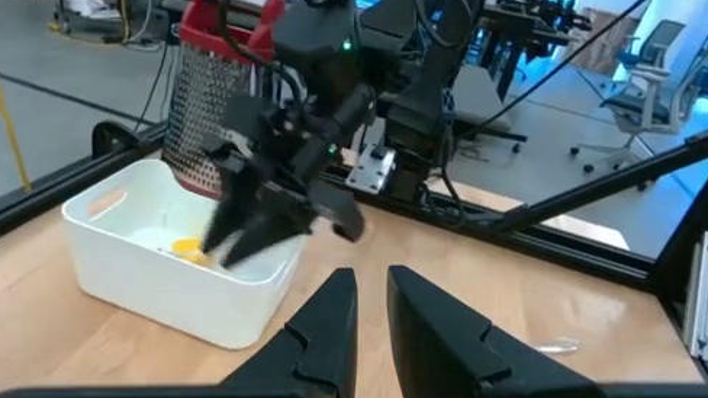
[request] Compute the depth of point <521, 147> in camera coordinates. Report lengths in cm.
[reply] 369.7 cm or so.
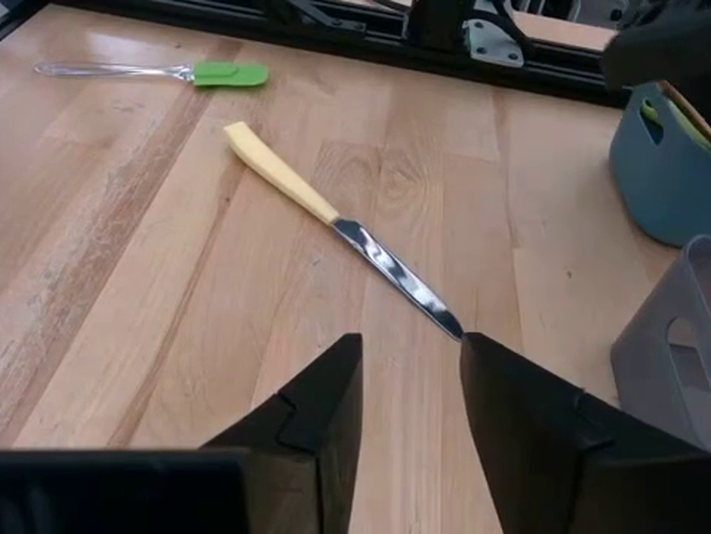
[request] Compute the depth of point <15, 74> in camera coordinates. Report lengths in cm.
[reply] 36.9 cm or so.
